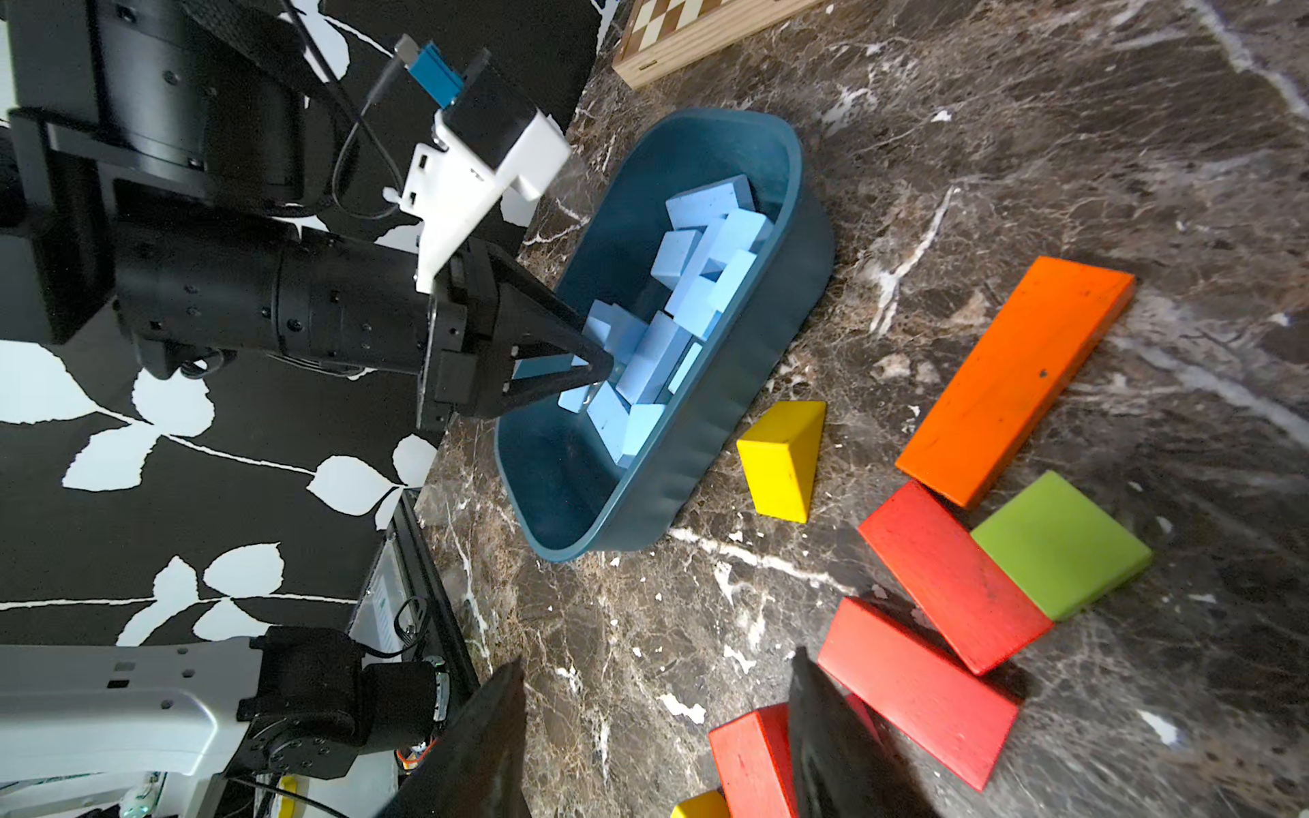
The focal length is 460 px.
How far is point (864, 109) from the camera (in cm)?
26.1
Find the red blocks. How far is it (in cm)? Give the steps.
Position in the image: (921, 687)
Endpoints: (893, 724), (942, 651)
Size in pixels = √((942 − 893)² + (724 − 651)²) = 88 px
True size ≈ 3.0 cm
Distance = focal length × true size ÷ size in pixels = 460 × 3.0 ÷ 88 = 15.7 cm
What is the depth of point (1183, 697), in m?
0.131
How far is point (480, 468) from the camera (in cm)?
49.1
